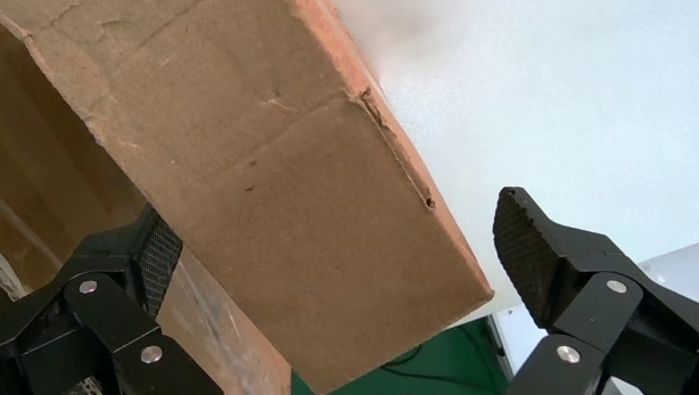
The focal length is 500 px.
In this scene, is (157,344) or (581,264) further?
(581,264)

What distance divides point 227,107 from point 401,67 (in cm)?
26.1

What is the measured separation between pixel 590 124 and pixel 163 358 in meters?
0.38

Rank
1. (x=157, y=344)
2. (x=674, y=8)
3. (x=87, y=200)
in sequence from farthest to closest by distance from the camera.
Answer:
(x=674, y=8)
(x=87, y=200)
(x=157, y=344)

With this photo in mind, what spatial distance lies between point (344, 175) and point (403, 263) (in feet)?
0.09

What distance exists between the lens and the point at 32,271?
168 millimetres

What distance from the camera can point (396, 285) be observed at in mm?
125

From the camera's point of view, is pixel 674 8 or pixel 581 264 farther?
pixel 674 8

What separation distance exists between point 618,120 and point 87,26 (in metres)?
0.39

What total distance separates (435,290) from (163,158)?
73mm

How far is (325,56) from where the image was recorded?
0.336ft

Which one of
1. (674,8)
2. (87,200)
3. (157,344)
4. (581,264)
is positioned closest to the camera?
(157,344)

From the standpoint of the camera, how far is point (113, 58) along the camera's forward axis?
10.1cm

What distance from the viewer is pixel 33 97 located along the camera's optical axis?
19.3 cm

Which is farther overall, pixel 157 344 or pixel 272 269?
pixel 272 269

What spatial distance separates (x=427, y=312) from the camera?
128mm

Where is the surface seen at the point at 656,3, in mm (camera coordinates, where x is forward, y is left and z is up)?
(350, -206, 131)

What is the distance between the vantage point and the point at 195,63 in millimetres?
102

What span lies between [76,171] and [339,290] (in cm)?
14.9

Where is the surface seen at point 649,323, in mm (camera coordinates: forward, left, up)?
(109, -61, -26)

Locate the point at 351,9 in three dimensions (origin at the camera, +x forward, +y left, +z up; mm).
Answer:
(326, -1, 125)

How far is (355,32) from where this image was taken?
13.12 inches

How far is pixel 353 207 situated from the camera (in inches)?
4.57
